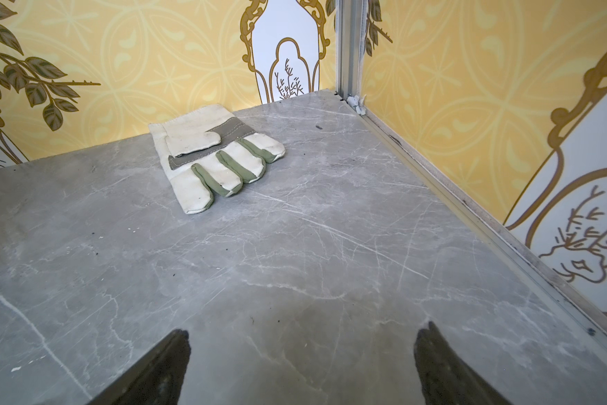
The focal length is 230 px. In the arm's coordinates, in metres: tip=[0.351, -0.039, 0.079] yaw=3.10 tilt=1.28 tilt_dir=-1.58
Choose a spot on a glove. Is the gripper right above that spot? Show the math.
Glove: pixel (215, 158)
Spot straight below the gripper: (309, 388)
Offset right in the image ≈ -0.118 m
Offset up in the image ≈ 0.239 m
Image right, in the arm's axes = (cos(yaw), sin(yaw)) = (cos(3.10), sin(3.10)) = (-0.999, 0.042)
Image up, in the arm's axes = (-sin(yaw), cos(yaw)) = (-0.042, -0.999)
Move = offset right × image right + offset up × image up = -0.118 × (-0.999, 0.042) + 0.239 × (-0.042, -0.999) = (0.108, -0.244) m
Goal = tip + move = (0.351, -0.039) + (0.108, -0.244) = (0.459, -0.283) m
Length of the move = √(0.108² + (-0.244)²) = 0.267 m
Lined up (within 0.02 m)? 0.267 ≥ 0.02, so no
